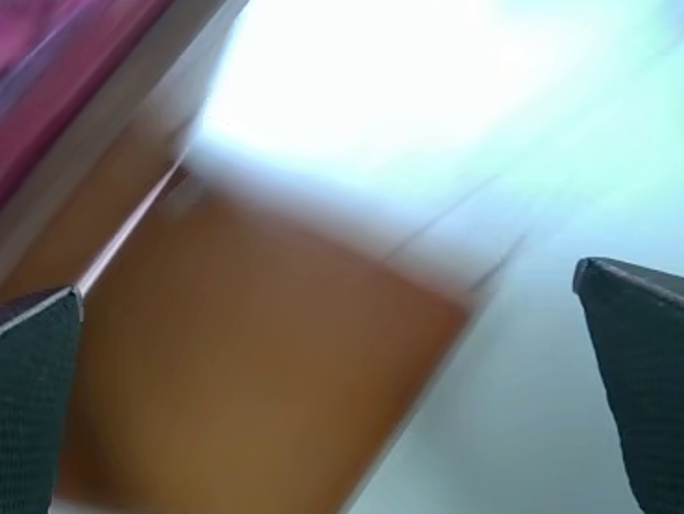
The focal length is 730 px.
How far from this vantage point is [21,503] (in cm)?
7.7

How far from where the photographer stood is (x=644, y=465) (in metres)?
0.093

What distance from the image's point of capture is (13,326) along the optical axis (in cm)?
7.8

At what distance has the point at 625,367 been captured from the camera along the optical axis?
98 mm

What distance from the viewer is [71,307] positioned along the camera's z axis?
0.342ft

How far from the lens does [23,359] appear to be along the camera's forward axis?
0.261 feet
